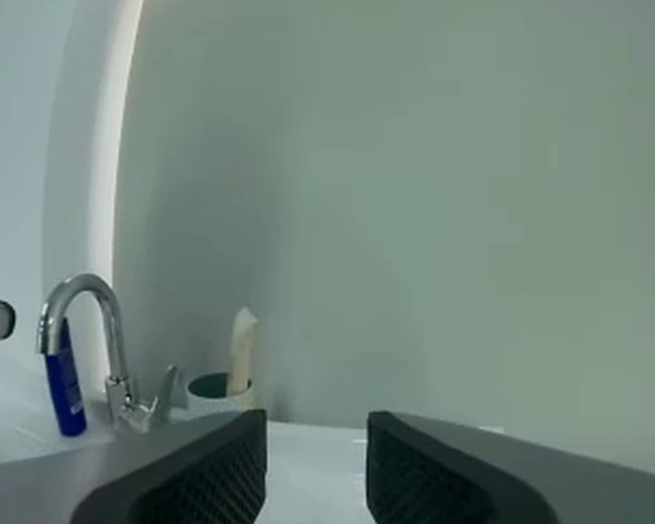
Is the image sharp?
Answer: No, it looks somewhat soft and blurry.
What depth does the camera see the spot at pixel [289, 111] at, in centimeters? Return JSON.
Answer: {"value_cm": 54.2}
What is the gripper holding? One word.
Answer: Nothing
Estimate the distance from the camera to the cup at pixel [210, 389]. In centimeters, please. Return JSON.
Answer: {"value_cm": 36.7}
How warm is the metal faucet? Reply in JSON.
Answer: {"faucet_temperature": null, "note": "can't tell from the photo"}
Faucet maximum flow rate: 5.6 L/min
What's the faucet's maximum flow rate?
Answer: The faucet's maximum flow rate is 5.6 L/min.
